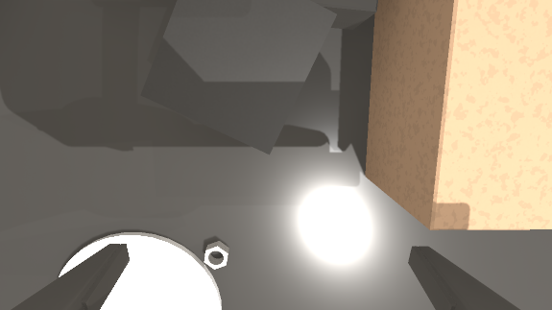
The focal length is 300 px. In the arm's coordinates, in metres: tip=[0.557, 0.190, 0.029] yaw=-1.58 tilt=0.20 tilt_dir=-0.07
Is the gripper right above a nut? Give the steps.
Nut: pixel (216, 261)
Where the gripper would land: (268, 196)
Error right in the image ≈ -0.031 m
Error up in the image ≈ -0.038 m
Image right, in the arm's axes = (cos(yaw), sin(yaw)) = (cos(-1.58), sin(-1.58)) = (-0.009, -1.000)
Image up, in the arm's axes = (-sin(yaw), cos(yaw)) = (1.000, -0.009)
Move = error right × image right + error up × image up = -0.031 × (-0.009, -1.000) + (-0.038) × (1.000, -0.009) = (-0.038, 0.031) m
Goal = tip + move = (0.557, 0.190) + (-0.038, 0.031) = (0.519, 0.221) m
Length of the move = √((-0.038)² + 0.031²) = 0.049 m
Lined up (within 0.02 m)? 0.049 ≥ 0.02, so no
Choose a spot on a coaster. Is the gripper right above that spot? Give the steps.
Coaster: pixel (156, 283)
Where the gripper would land: (268, 196)
Error right in the image ≈ -0.067 m
Error up in the image ≈ -0.053 m
Image right, in the arm's axes = (cos(yaw), sin(yaw)) = (cos(-1.58), sin(-1.58)) = (-0.009, -1.000)
Image up, in the arm's axes = (-sin(yaw), cos(yaw)) = (1.000, -0.009)
Move = error right × image right + error up × image up = -0.067 × (-0.009, -1.000) + (-0.053) × (1.000, -0.009) = (-0.052, 0.067) m
Goal = tip + move = (0.557, 0.190) + (-0.052, 0.067) = (0.505, 0.257) m
Length of the move = √((-0.052)² + 0.067²) = 0.085 m
Lined up (within 0.02 m)? 0.085 ≥ 0.02, so no
